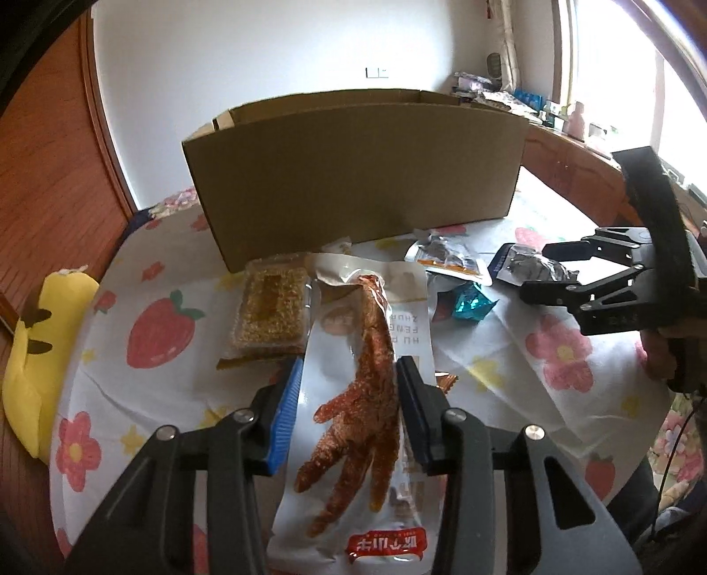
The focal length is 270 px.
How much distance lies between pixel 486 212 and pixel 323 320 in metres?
0.22

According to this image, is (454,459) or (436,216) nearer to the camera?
(454,459)

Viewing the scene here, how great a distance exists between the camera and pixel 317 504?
79 millimetres

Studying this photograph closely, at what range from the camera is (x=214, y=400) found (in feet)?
0.45

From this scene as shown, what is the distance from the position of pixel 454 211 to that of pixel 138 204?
222.6 cm

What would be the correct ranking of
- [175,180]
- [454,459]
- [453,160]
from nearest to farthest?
[454,459]
[453,160]
[175,180]

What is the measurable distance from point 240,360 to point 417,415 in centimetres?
10.6

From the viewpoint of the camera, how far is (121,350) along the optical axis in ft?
0.53

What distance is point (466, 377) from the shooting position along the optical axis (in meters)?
0.14

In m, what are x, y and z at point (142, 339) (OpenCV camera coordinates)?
(-0.170, 0.038, 0.170)

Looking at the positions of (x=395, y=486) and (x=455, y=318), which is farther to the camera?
(x=455, y=318)

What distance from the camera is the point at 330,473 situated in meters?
0.09

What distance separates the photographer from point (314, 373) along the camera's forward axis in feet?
0.36

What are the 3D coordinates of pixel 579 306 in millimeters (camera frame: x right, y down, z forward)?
(139, 8, 122)

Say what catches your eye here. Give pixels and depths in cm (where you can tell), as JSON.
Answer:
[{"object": "yellow plush toy", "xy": [40, 354]}, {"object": "tall cardboard box", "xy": [354, 177], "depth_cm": 19.0}, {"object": "sesame-bar packet", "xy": [274, 310], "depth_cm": 16.2}]

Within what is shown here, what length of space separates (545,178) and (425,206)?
143.3 cm

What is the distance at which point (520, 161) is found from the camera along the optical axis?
0.709 ft

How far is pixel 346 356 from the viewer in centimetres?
11.4
